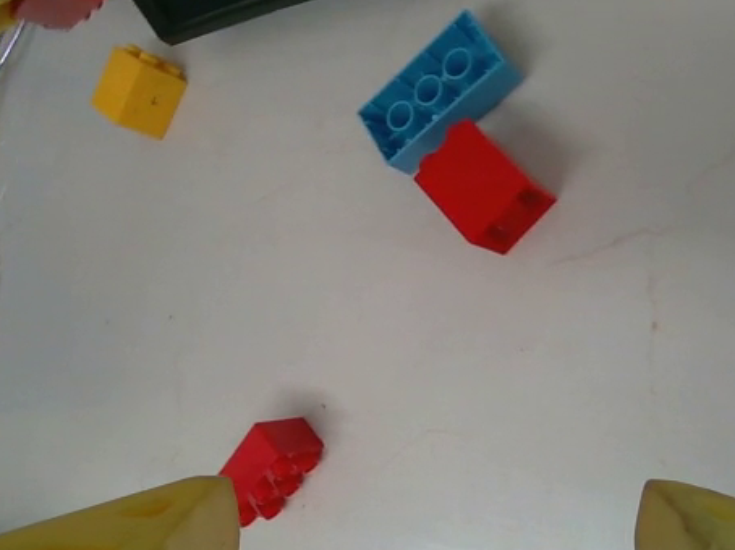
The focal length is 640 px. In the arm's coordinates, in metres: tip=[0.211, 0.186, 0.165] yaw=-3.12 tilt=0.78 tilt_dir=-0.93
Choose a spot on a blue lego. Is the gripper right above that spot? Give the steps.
Blue lego: pixel (458, 80)
Spot straight below the gripper: (649, 431)
Error right in the picture ≈ -0.064 m
Error up in the picture ≈ 0.136 m
Picture right, in the arm's axes = (cos(yaw), sin(yaw)) = (cos(-3.12), sin(-3.12)) = (-1.000, -0.022)
Picture up, in the arm's axes = (-sin(yaw), cos(yaw)) = (0.022, -1.000)
Move = error right · picture right + error up · picture up = -0.064 · (-1.000, -0.022) + 0.136 · (0.022, -1.000) = (0.067, -0.135) m
New position = tip + move = (0.211, 0.186) + (0.067, -0.135) = (0.278, 0.051) m
Length of the move = √(0.067² + (-0.135)²) = 0.151 m
Lined up (within 0.02 m)? 0.151 ≥ 0.02, so no
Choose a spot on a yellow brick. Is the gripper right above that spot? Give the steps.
Yellow brick: pixel (138, 93)
Spot straight below the gripper: (649, 431)
Error right in the picture ≈ -0.265 m
Error up in the picture ≈ 0.175 m
Picture right, in the arm's axes = (cos(yaw), sin(yaw)) = (cos(-3.12), sin(-3.12)) = (-1.000, -0.022)
Picture up, in the arm's axes = (-sin(yaw), cos(yaw)) = (0.022, -1.000)
Move = error right · picture right + error up · picture up = -0.265 · (-1.000, -0.022) + 0.175 · (0.022, -1.000) = (0.269, -0.169) m
New position = tip + move = (0.211, 0.186) + (0.269, -0.169) = (0.480, 0.017) m
Length of the move = √(0.269² + (-0.169)²) = 0.318 m
Lined up (within 0.02 m)? 0.318 ≥ 0.02, so no
